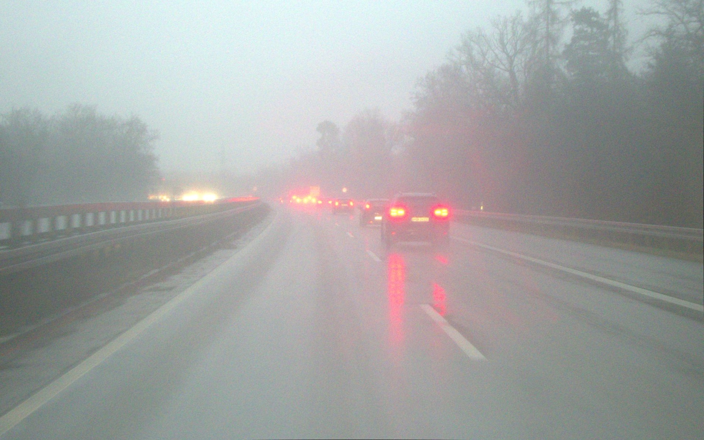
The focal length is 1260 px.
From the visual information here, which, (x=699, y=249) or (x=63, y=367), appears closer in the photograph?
(x=63, y=367)

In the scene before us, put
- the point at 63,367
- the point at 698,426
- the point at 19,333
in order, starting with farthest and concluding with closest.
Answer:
the point at 19,333, the point at 63,367, the point at 698,426

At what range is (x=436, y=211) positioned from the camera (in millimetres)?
35159

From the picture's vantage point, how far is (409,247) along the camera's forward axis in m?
35.2

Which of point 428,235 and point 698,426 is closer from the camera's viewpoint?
point 698,426

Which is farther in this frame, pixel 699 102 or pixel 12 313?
pixel 699 102

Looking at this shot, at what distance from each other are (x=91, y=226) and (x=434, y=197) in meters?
14.1

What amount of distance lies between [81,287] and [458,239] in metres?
20.9

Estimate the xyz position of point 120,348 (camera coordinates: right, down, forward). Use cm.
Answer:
(-226, 130, 1238)

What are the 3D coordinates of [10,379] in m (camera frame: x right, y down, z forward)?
(-2.82, 1.35, 10.45)

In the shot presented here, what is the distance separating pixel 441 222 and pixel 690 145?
9.46m

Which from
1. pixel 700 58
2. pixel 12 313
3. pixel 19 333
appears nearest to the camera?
pixel 19 333

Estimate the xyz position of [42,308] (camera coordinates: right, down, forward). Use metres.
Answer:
(-3.42, 1.03, 13.98)

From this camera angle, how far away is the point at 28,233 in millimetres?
17629

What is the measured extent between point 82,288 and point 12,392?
6.27 metres

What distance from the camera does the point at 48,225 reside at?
747 inches

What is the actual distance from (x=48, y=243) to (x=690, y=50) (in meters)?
15.1

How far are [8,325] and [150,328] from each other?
199 centimetres

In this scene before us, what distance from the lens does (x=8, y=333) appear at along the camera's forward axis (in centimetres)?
1237

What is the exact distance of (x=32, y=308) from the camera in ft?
45.5

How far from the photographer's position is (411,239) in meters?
35.1

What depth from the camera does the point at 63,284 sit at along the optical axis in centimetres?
1540

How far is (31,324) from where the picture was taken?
13.2m
